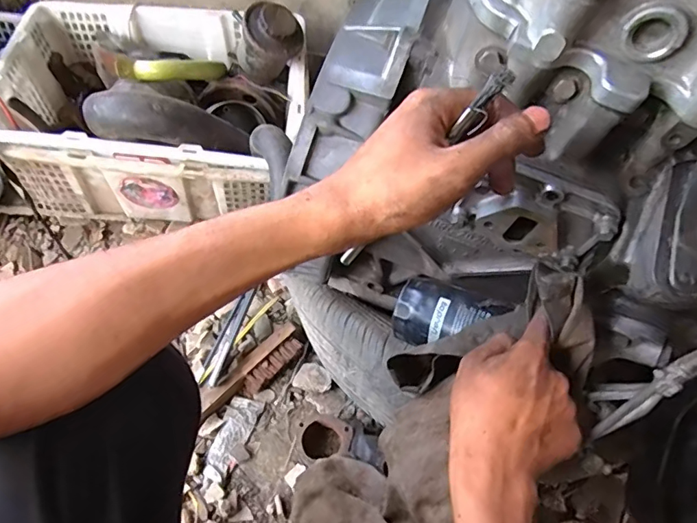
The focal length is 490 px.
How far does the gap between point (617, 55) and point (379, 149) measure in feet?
0.587

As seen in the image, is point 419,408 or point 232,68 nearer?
point 419,408

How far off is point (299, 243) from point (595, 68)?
0.228 m

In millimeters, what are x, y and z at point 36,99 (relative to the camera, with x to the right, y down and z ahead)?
(-525, -271, 799)

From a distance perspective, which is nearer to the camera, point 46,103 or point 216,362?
point 216,362

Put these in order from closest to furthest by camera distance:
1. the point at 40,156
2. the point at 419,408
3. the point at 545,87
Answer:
the point at 545,87
the point at 419,408
the point at 40,156

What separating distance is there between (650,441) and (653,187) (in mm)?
314

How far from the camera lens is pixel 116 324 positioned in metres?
0.248

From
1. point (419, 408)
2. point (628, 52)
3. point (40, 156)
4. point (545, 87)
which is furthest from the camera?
point (40, 156)

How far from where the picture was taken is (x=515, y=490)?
1.029ft

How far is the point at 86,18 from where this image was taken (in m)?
0.836

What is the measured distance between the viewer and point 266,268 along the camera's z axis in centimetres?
27.0

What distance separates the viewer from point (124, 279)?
25.1cm

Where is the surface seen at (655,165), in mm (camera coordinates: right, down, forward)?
(225, -71, 368)

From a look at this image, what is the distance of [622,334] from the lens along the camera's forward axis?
420 mm

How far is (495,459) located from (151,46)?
871 mm

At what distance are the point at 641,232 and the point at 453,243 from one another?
0.191m

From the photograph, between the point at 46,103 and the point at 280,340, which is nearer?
the point at 280,340

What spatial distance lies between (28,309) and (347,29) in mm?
371

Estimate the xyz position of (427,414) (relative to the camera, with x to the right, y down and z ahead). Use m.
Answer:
(0.067, 0.130, 0.417)

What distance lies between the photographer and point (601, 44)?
324 millimetres

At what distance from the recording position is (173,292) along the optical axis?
257 mm

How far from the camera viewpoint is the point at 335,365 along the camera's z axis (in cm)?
65.3
